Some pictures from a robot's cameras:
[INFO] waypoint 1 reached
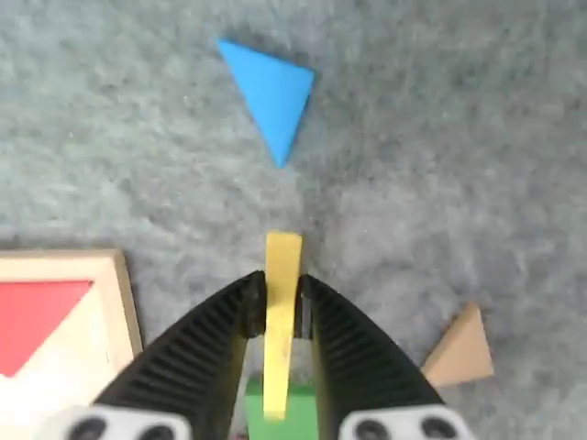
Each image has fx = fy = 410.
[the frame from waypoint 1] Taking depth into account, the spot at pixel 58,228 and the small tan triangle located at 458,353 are 175 mm apart.
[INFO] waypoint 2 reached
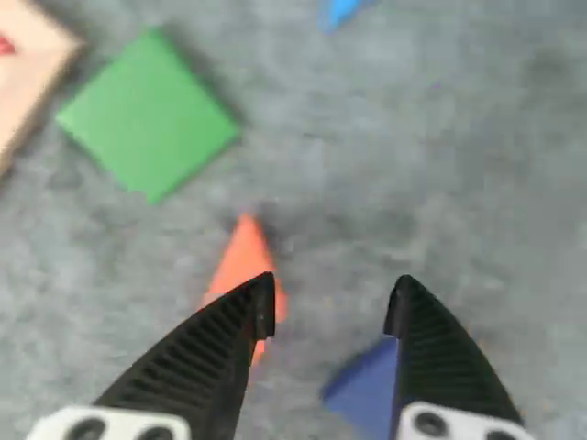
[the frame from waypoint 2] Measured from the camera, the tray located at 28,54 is 110 mm away.
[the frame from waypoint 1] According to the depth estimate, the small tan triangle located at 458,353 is 176 mm from the camera.
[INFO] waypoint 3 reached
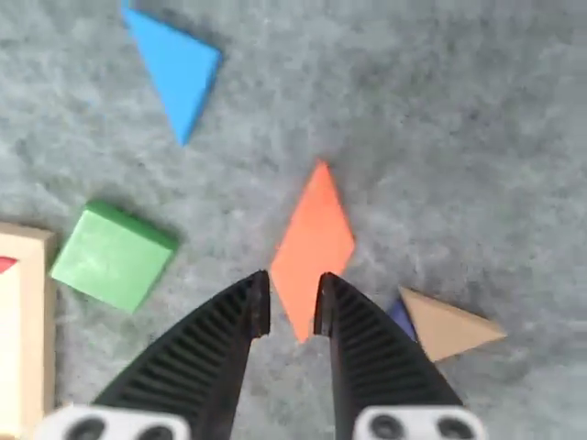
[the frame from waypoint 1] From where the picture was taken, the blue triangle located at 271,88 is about 141 mm away.
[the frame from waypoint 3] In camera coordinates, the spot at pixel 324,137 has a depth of 158 mm.
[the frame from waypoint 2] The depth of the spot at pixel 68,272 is 139 mm.
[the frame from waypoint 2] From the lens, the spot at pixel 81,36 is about 117 mm away.
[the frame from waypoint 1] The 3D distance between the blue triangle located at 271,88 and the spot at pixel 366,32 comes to 38 mm.
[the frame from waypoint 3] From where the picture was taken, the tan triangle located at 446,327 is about 175 mm away.
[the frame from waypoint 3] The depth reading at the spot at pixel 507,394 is 194 mm.
